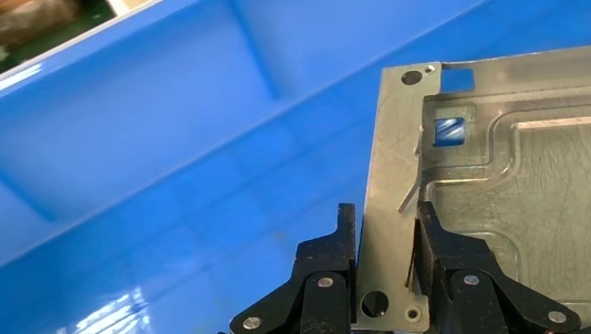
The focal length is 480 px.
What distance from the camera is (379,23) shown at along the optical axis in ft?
1.058

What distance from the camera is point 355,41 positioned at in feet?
1.063

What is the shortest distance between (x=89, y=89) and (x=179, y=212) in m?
0.084

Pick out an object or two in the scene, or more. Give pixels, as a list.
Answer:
- plate (547,205)

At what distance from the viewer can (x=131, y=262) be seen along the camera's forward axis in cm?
28.7

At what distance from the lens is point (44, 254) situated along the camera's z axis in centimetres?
31.8

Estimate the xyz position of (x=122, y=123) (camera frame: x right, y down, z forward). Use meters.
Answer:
(-0.100, -0.025, 0.299)

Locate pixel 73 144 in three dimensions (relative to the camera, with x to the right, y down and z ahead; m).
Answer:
(-0.127, -0.012, 0.297)

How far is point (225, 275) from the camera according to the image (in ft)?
0.841

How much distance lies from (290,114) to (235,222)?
8.8 centimetres

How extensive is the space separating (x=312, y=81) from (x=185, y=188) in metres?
0.109

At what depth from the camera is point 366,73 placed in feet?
1.084

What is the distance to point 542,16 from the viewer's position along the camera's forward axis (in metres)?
0.314

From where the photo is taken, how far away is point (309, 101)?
331 millimetres

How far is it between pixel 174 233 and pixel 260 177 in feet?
0.198
